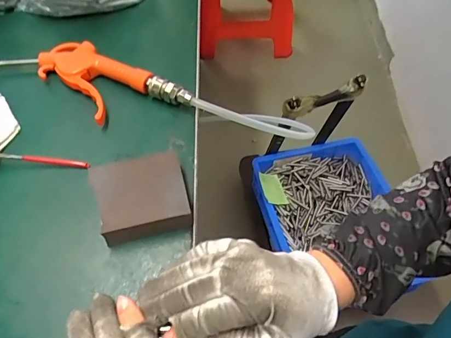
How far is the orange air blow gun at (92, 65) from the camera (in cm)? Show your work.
Opposite edges: (59, 44), (184, 104)
Actual span ≈ 15.2 cm
Span in the image = sqrt((184 - 59)^2 + (104 - 44)^2) = 139 px
Focal length ≈ 390 px
Distance = focal length * actual span / span in the image = 390 * 15.2 / 139 = 42.6 cm
